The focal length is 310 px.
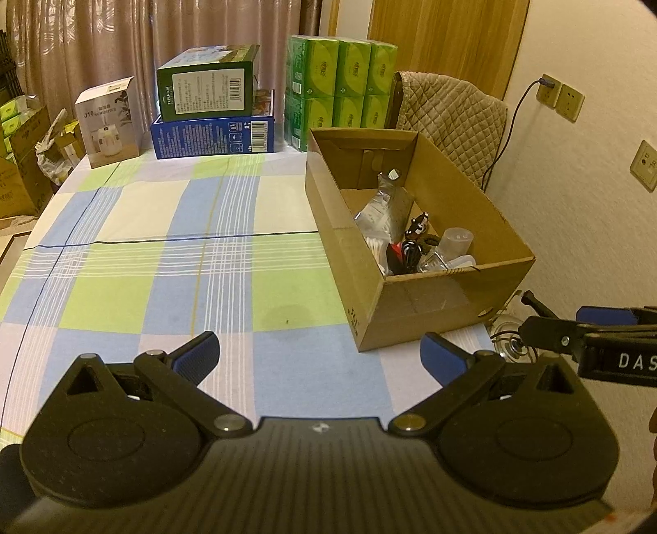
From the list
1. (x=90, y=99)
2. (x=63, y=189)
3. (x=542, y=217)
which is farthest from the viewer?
(x=542, y=217)

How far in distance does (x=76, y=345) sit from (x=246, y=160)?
0.496 metres

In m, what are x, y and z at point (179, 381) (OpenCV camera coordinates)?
(-0.039, 0.033, 0.074)

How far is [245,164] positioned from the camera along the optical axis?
61.8cm

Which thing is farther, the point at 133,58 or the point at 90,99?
the point at 133,58

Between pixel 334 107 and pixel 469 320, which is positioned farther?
pixel 334 107

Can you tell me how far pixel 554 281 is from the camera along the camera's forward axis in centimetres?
69.1

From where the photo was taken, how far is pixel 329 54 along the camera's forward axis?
1.745 ft

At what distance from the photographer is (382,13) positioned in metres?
0.585

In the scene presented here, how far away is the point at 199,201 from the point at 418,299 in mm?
418

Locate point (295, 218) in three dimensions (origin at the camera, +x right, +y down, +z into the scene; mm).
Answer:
(-41, -71, 514)

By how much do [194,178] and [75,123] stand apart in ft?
2.973

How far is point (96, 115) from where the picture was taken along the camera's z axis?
494mm

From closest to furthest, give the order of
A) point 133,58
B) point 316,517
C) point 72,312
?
point 316,517 < point 72,312 < point 133,58

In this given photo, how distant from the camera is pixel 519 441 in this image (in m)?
0.046

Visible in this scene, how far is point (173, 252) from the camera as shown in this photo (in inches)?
17.18

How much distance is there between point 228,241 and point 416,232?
0.298 m

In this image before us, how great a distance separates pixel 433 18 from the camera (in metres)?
0.594

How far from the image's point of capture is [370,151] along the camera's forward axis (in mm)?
527

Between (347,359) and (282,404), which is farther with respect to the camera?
(347,359)

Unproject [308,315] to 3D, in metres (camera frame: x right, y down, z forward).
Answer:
(-0.015, 0.069, 0.383)

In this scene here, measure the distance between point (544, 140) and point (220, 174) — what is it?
0.881 metres

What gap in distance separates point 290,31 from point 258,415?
155.5cm
